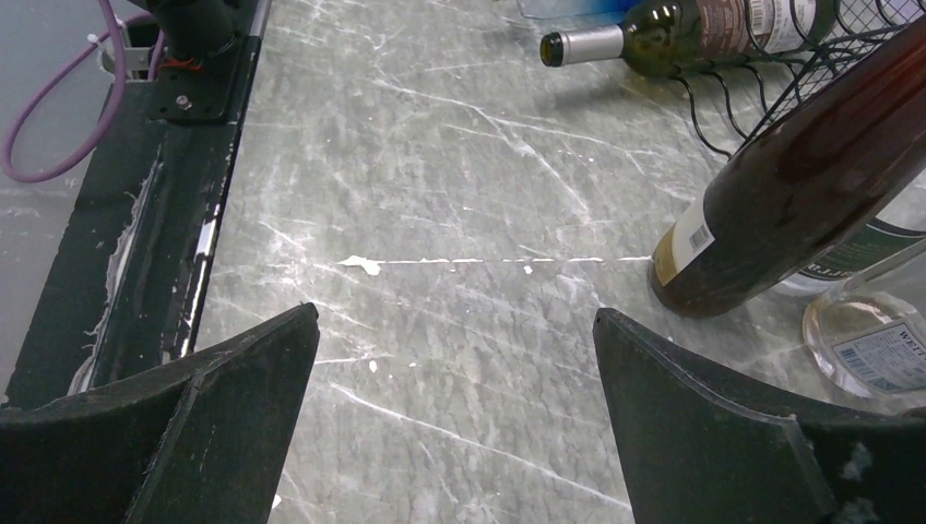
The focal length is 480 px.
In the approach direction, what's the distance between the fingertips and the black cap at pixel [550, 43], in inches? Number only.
13
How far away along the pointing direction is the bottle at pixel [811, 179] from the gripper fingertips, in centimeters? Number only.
10
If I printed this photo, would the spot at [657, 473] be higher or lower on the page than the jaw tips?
Lower.
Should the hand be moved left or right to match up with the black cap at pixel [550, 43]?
right
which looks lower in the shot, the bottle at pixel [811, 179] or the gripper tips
The gripper tips.
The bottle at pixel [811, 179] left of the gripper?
No.
